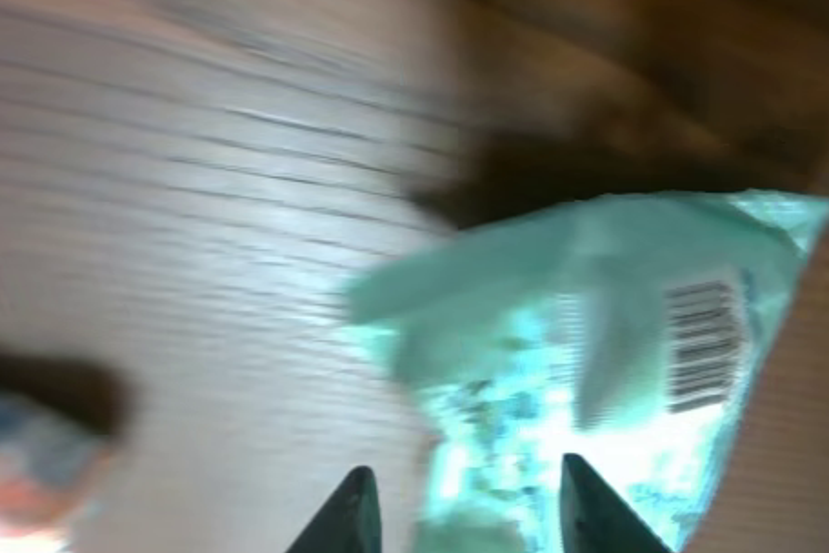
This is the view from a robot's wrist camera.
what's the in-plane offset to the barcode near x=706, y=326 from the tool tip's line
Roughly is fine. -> Right by 4 centimetres and up by 3 centimetres.
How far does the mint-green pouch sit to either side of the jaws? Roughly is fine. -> Right by 2 centimetres.
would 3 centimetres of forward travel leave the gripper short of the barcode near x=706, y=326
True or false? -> False.
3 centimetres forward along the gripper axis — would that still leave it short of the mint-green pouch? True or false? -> False.
